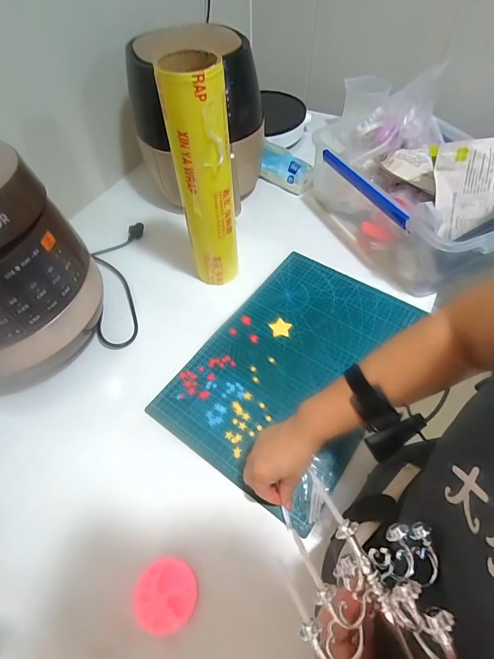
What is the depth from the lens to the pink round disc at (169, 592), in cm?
41.5
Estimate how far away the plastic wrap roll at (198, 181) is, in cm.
59.5
